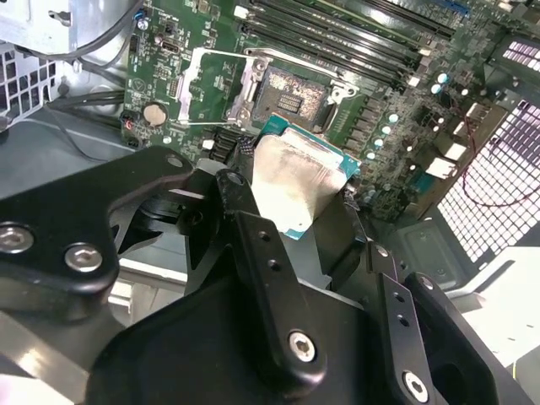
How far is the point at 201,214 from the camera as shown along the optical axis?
111 millimetres

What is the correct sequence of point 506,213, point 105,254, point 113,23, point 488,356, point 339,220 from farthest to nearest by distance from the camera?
point 113,23 > point 506,213 > point 339,220 > point 488,356 > point 105,254

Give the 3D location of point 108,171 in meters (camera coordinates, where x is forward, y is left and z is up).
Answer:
(0.086, 0.041, 0.008)

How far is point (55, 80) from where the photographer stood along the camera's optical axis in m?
0.30

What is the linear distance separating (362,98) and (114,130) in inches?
9.54

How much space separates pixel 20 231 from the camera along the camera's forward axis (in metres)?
0.06

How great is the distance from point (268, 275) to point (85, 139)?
302 mm

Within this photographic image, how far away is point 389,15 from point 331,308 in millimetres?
253

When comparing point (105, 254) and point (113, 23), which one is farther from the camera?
point (113, 23)

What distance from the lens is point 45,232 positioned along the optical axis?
63 mm

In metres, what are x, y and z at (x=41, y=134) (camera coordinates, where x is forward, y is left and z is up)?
(0.298, 0.204, 0.060)

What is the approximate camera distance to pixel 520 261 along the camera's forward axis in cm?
22.6

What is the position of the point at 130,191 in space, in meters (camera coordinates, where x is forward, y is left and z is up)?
(0.083, 0.034, 0.002)

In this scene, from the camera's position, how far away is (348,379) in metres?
0.07

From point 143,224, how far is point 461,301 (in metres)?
0.24

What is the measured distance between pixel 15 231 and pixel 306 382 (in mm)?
60

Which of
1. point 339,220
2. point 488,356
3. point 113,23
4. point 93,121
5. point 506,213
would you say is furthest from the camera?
point 93,121

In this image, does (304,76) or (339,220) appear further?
(304,76)

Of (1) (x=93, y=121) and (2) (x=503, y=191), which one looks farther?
(1) (x=93, y=121)

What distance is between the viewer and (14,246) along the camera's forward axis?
0.192ft

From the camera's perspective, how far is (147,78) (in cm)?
29.2

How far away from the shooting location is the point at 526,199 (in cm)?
23.1

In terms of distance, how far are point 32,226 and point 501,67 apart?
0.33 m
